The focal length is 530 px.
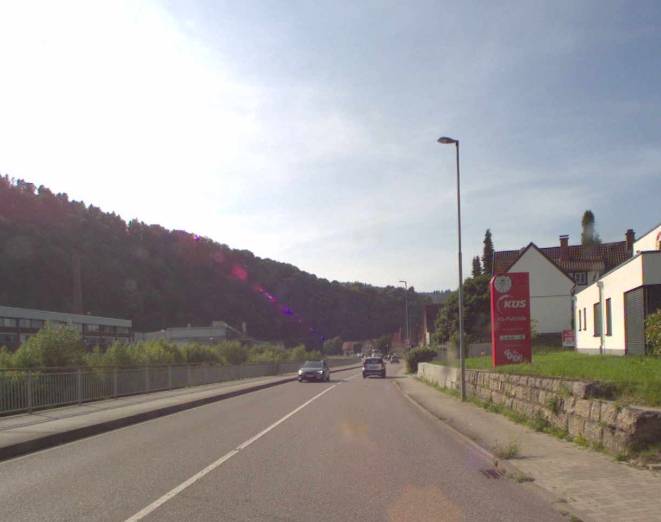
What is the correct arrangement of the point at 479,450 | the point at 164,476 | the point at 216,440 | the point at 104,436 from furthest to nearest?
the point at 104,436 → the point at 216,440 → the point at 479,450 → the point at 164,476

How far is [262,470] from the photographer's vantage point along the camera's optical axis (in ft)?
22.9

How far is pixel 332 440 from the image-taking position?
31.2 ft

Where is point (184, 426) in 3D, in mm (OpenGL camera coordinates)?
(-3484, -3909, -12206)

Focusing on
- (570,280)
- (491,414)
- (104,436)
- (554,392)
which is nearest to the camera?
(554,392)

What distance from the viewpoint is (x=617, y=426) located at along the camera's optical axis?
675cm

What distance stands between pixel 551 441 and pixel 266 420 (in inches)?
282

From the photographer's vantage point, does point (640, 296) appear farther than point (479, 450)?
Yes

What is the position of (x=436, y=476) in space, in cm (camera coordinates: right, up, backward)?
(139, -275, -645)

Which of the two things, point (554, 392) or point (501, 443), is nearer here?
point (501, 443)

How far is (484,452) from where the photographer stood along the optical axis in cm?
770

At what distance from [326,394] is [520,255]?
27.8 meters

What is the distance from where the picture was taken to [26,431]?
10329 millimetres

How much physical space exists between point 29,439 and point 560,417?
31.1 feet

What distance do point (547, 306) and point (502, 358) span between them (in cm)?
2919

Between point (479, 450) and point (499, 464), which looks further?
point (479, 450)

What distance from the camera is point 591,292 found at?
975 inches

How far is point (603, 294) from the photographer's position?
72.1 ft

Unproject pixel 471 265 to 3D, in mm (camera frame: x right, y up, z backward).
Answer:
(18896, -843, -70926)

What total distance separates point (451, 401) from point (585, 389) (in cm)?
838

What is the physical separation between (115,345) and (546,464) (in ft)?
245

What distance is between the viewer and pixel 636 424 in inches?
251

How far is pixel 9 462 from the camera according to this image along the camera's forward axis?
8029mm
